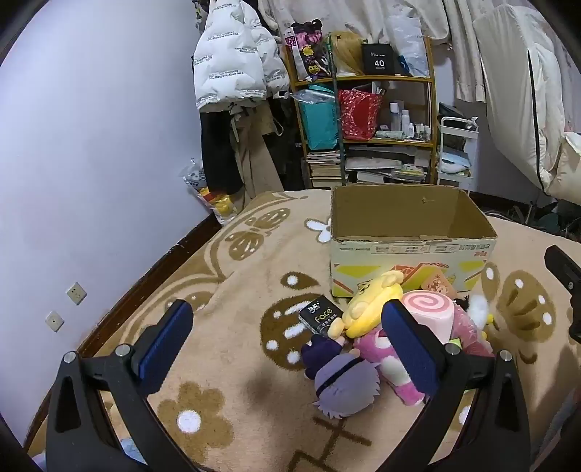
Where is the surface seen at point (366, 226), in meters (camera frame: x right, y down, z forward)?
(0.144, -0.020, 0.393)

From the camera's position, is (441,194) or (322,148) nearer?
(441,194)

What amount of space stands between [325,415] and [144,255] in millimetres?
1157

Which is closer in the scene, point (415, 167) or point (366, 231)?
point (366, 231)

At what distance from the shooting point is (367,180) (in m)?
1.109

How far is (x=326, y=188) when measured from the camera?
1.200 metres

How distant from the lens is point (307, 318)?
28.3cm

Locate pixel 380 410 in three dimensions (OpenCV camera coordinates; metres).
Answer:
(0.107, 0.200, 0.183)

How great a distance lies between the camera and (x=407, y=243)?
23.1 centimetres

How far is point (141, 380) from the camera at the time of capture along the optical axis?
52mm

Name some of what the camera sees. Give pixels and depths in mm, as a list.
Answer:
- yellow plush [370,304]: 221 mm
- pink plush [385,359]: 202 mm
- open cardboard box [410,250]: 236 mm
- pink swirl roll cushion [432,312]: 202 mm
- purple-haired doll [341,381]: 187 mm
- black tissue pack [319,316]: 282 mm

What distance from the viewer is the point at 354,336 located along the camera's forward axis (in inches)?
8.99

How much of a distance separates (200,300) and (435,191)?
0.465 metres

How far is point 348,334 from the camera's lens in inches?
9.09

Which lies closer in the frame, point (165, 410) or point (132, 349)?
point (132, 349)

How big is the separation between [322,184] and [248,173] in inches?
16.17

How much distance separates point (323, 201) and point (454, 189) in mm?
328

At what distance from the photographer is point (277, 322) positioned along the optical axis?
30.8 cm
